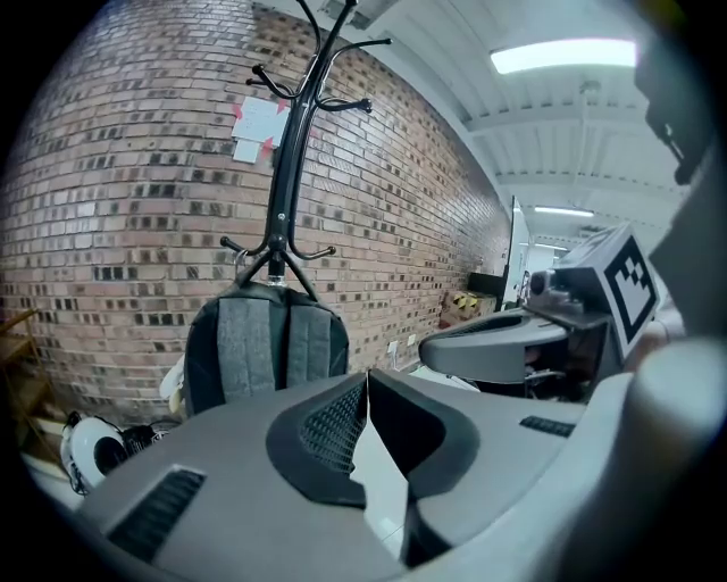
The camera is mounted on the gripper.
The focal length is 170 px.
* **lens-to-backpack at x=267, y=347 distance:** 20.6 centimetres
* **point x=506, y=207 depth:** 276.3 centimetres
* **point x=217, y=381 depth estimate:** 16.0 centimetres
* **sensor-to-point x=232, y=211 distance:** 51.7 centimetres
* **distance camera to point x=219, y=322:** 17.2 centimetres
* **point x=453, y=223 z distance from camera:** 147.0 centimetres
